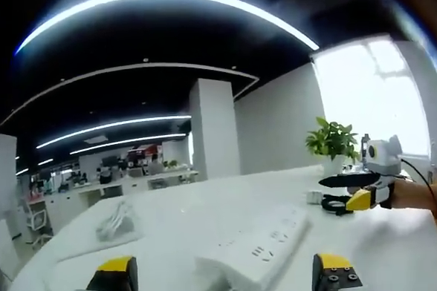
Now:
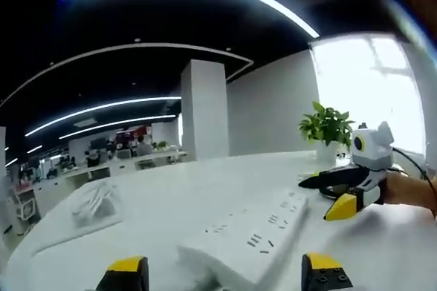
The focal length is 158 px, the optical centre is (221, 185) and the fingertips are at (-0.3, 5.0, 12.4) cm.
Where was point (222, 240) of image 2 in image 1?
[232, 251]
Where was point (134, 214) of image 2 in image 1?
[153, 231]
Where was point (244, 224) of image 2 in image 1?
[251, 238]
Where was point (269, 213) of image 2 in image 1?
[273, 228]
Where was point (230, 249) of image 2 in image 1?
[239, 257]
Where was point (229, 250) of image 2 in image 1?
[238, 258]
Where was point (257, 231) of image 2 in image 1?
[261, 244]
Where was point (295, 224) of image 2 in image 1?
[295, 238]
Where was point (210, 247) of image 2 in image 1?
[222, 256]
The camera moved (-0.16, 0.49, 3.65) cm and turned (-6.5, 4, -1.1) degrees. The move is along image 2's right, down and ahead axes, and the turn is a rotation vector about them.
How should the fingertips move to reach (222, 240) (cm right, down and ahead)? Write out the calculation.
Same point in image 1: (232, 251)
Lens distortion: small
Corrected for the turn = (232, 251) rotated by (6.5, -4, 1.1) degrees = (220, 231)
Parallax in y = 231 - 240 = -9 px, too small to triangulate
Depth ≈ 14.9 cm
Right of the camera ≈ 0.1 cm
Down from the camera ≈ 5.5 cm
Offset = (right, down, depth) - fingertips = (0.1, 5.5, 14.9) - (-0.3, 5.0, 12.4) = (0.4, 0.5, 2.5) cm
Between the fingers? no
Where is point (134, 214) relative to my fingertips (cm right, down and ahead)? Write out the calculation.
Same point in image 1: (153, 231)
Lens distortion: too large to triangulate
Depth ≈ 27.2 cm
Right of the camera ≈ -16.9 cm
Down from the camera ≈ 5.9 cm
Offset = (right, down, depth) - fingertips = (-16.9, 5.9, 27.2) - (-0.3, 5.0, 12.4) = (-16.6, 0.9, 14.8) cm
Between the fingers? no
